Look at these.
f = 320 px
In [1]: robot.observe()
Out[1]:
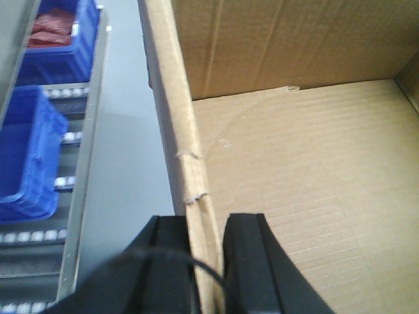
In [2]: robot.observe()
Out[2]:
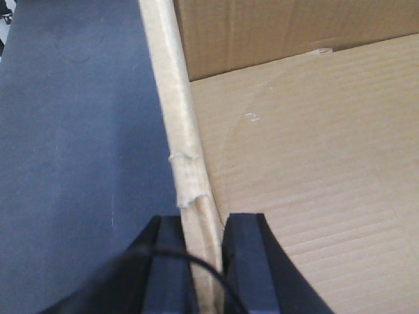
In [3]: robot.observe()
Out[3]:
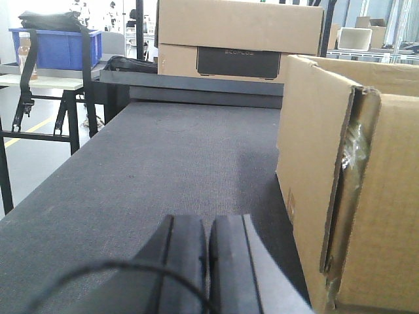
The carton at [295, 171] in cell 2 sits 11.4 inches from the camera.
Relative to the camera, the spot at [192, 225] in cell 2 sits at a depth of 3.5 inches.
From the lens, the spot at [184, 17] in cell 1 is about 10.3 inches away.
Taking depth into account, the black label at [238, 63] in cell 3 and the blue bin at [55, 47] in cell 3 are 30.4 inches apart.
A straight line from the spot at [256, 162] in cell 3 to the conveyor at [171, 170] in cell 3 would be 6.3 inches long.
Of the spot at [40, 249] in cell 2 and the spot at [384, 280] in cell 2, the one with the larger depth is the spot at [40, 249] in cell 2.
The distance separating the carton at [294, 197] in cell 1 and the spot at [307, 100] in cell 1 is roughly 4.2 inches.
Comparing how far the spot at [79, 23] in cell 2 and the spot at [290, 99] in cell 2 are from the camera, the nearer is the spot at [290, 99] in cell 2.
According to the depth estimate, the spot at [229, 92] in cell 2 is 12.7 inches from the camera.
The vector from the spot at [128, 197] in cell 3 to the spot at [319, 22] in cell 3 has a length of 29.9 inches.
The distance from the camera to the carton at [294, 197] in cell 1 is 11.7 inches.
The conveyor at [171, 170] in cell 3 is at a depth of 21.2 inches.
